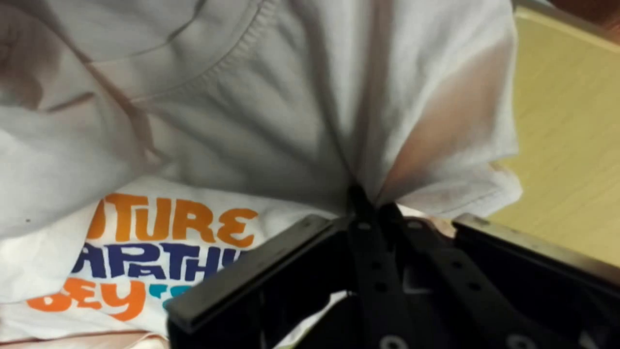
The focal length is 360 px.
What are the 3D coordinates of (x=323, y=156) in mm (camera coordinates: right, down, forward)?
(6, -8, 155)

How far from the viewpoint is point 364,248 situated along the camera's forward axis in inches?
4.17

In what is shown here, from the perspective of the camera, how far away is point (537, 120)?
160 millimetres

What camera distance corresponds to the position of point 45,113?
0.13 metres

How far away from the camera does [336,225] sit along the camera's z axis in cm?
12.4

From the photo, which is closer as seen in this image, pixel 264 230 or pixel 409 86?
pixel 409 86

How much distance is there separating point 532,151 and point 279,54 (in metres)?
0.13

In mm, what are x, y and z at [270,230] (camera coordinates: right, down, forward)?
(-20, 28, 180)

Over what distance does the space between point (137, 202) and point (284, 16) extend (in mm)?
113

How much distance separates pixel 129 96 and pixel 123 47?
0.063ft

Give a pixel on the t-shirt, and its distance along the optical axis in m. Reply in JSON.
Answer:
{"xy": [232, 140], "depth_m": 0.152}

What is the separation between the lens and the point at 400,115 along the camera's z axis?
13.2 cm

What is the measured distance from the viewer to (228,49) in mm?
127

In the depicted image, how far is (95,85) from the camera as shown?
0.14m

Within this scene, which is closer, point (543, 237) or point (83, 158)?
point (83, 158)

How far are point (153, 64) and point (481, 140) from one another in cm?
12.8

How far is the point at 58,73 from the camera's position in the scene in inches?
5.13

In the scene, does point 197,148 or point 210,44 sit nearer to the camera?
point 210,44
